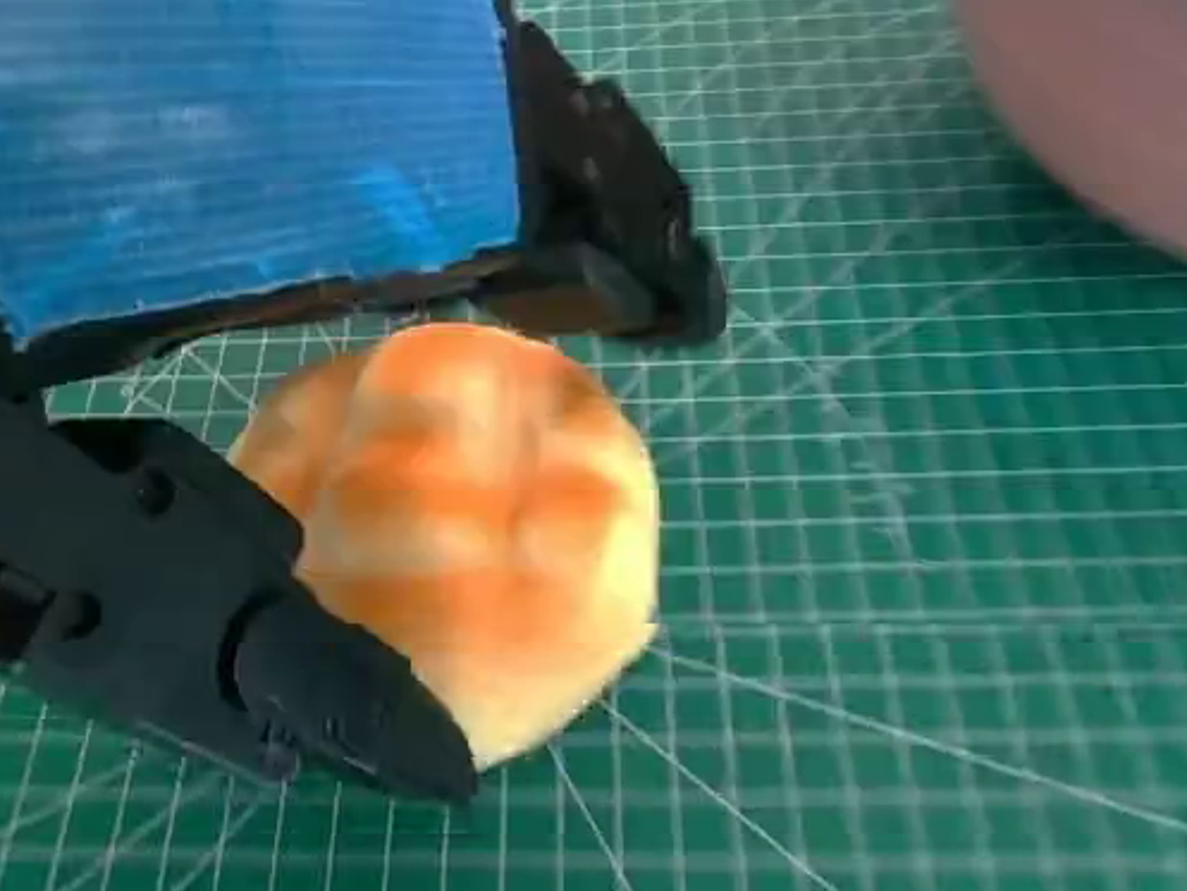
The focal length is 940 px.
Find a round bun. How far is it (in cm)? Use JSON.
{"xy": [457, 531], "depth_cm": 13.4}
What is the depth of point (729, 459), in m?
0.189
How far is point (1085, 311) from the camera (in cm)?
20.0
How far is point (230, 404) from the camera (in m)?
0.207
